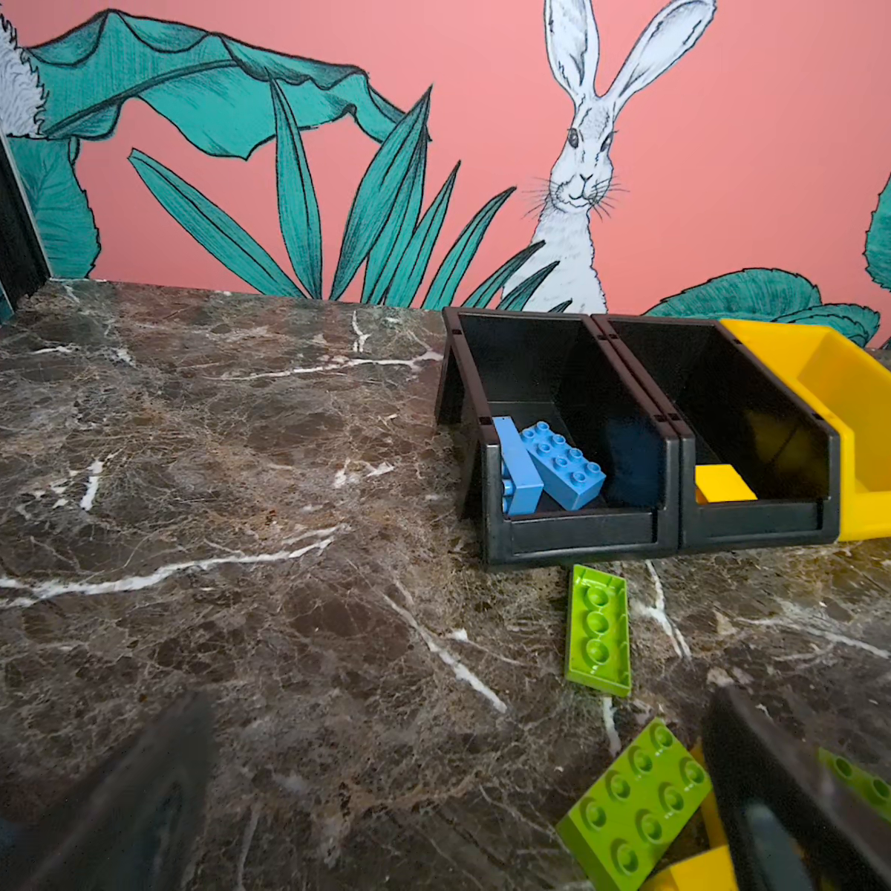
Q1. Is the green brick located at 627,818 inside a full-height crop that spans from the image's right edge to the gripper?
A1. yes

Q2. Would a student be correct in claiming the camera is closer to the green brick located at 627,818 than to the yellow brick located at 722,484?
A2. yes

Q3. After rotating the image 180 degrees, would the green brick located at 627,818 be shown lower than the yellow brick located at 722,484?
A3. no

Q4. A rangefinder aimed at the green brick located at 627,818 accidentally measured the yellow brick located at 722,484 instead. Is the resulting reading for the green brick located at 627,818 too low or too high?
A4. too high

